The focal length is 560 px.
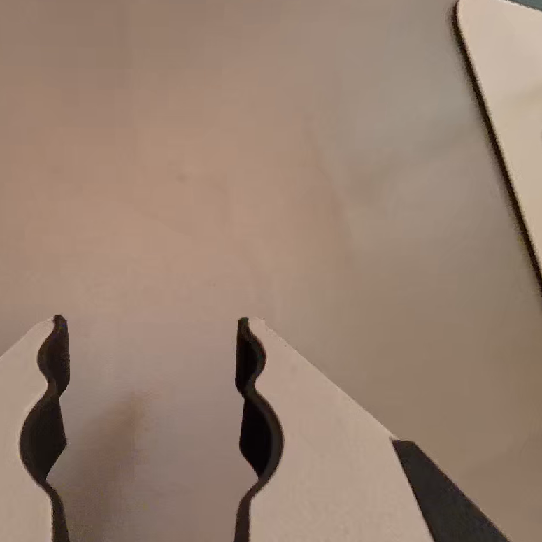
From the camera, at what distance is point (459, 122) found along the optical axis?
0.341 meters

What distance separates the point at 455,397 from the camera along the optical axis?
10.14 inches

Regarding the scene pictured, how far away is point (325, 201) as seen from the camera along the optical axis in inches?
10.03

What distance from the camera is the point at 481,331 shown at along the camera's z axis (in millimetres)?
286

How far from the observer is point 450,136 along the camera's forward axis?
0.331m
